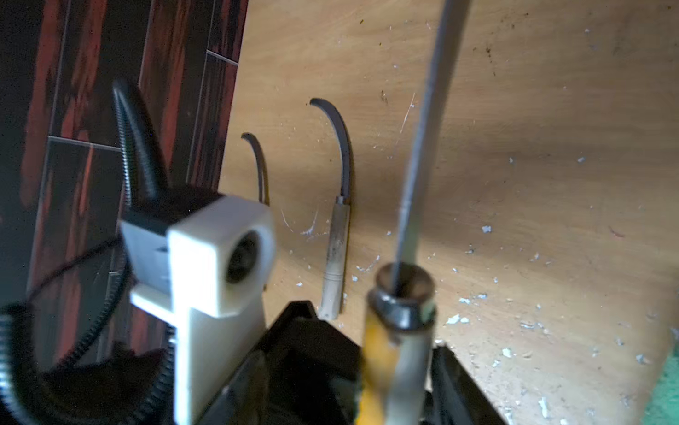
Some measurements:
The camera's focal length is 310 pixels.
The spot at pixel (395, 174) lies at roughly 34 centimetres from the camera.
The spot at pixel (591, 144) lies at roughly 22 centimetres from the camera.
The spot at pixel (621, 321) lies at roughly 20 centimetres from the camera.
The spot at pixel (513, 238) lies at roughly 25 centimetres from the camera.
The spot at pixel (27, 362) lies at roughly 12 centimetres from the camera.
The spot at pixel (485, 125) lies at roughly 27 centimetres from the camera.
